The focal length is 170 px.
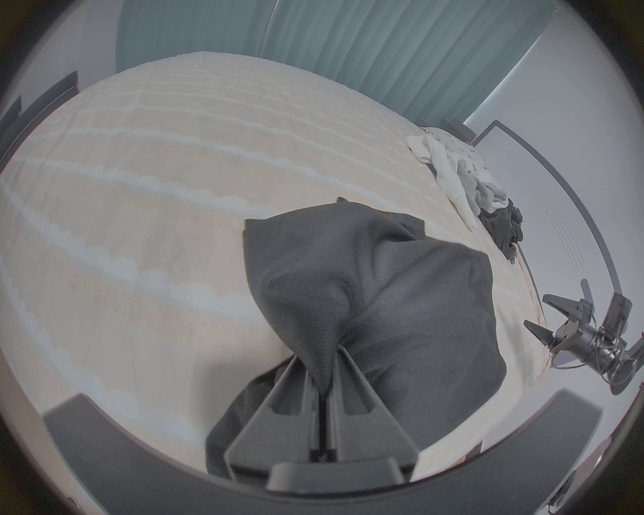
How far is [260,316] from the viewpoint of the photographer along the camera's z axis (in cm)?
9.9

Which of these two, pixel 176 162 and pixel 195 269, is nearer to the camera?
pixel 195 269

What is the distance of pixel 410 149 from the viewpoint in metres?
0.41

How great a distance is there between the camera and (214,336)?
3.30 inches

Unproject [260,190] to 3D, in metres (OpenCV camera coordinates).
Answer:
(-0.055, -0.060, 0.145)

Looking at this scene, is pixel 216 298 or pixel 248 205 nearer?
pixel 216 298

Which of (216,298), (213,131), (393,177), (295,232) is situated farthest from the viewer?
(393,177)

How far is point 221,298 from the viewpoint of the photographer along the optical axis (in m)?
0.10

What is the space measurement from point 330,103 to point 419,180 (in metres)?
0.32

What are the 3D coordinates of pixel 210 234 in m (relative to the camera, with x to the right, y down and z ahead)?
(-0.078, -0.017, 0.110)

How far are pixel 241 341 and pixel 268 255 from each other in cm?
5.4

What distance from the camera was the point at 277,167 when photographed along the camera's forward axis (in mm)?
169

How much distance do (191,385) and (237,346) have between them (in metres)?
0.03

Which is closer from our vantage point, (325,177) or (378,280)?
(378,280)

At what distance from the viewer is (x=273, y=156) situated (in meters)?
0.17

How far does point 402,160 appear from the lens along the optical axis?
13.06 inches

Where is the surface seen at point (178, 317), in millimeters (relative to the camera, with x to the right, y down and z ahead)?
(-81, 34, 79)

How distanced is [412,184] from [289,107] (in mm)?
274

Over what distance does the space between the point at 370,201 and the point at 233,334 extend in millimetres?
192

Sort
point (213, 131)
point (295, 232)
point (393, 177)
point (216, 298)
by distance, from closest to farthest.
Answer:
1. point (216, 298)
2. point (295, 232)
3. point (213, 131)
4. point (393, 177)

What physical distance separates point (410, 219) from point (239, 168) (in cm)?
19.7

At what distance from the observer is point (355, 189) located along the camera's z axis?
200mm

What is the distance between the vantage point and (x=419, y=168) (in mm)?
361
